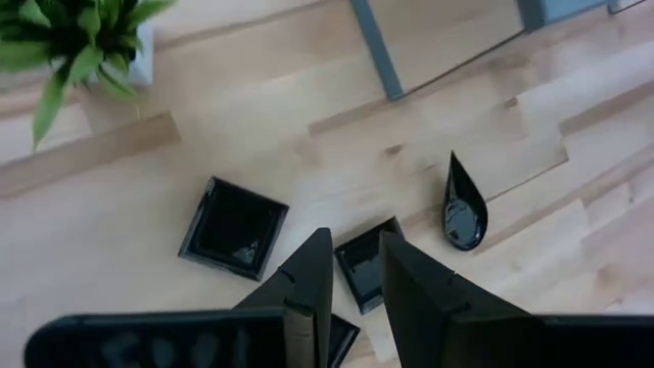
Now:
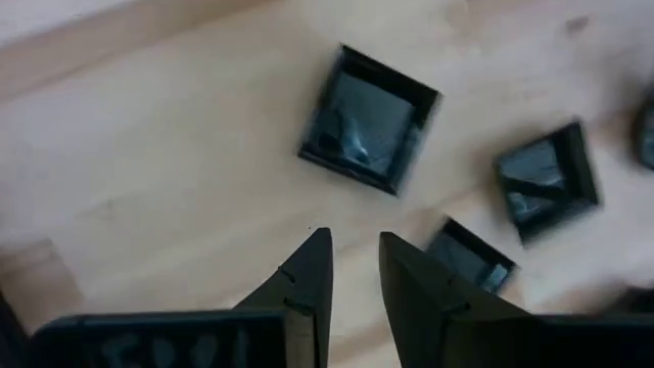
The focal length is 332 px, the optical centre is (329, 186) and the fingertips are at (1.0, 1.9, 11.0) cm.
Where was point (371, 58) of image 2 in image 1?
[234, 184]
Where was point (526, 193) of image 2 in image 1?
[363, 272]
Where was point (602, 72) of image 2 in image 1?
[415, 181]
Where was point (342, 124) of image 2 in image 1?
[216, 230]
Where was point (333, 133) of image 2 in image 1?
[209, 237]
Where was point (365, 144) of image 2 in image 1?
[235, 244]
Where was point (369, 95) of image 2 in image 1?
[236, 209]
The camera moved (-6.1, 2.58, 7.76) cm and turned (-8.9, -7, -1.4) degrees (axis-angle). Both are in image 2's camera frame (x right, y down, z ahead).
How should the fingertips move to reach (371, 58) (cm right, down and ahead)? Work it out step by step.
In image 1: (234, 184)
Lens distortion: small
With the camera's turn undone = (234, 184) rotated by (8.9, 7, 1.4) degrees = (276, 131)
Shift in x = 276 - 371 = -95 px
Pixels from centre = 276 - 329 = -53 px
Depth = (focal length * move right - pixels from centre * move ahead) / shift = (332 * (-6.1) - (-53) * 7.76) / (-95) = (-2025.2 - (-411.28)) / (-95) = -1613.92 / (-95) = 17.0 cm
Right of the camera = (x - centre x) * depth / focal length = (371 - 329) * 17.0 / 332 = 2.2 cm
Down from the camera = (y - centre y) * depth / focal length = (58 - 186) * 17.0 / 332 = -6.6 cm
Offset = (right, down, depth) - fingertips = (2.2, -6.6, 17.0) - (1.0, 1.9, 11.0) = (1.2, -8.5, 6.0) cm
Between the fingers? no
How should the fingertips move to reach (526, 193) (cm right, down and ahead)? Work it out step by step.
In image 1: (363, 272)
Lens distortion: small
With the camera's turn undone = (363, 272) rotated by (8.9, 7, 1.4) degrees = (402, 221)
Shift in x = 402 - 526 = -124 px
Pixels from centre = 402 - 329 = 73 px
Depth = (focal length * move right - pixels from centre * move ahead) / shift = (332 * (-6.1) - 73 * 7.76) / (-124) = (-2025.2 - 566.48) / (-124) = -2591.68 / (-124) = 20.9 cm
Right of the camera = (x - centre x) * depth / focal length = (526 - 329) * 20.9 / 332 = 12.4 cm
Down from the camera = (y - centre y) * depth / focal length = (193 - 186) * 20.9 / 332 = 0.4 cm
Offset = (right, down, depth) - fingertips = (12.4, 0.4, 20.9) - (1.0, 1.9, 11.0) = (11.4, -1.5, 9.9) cm
Between the fingers? no
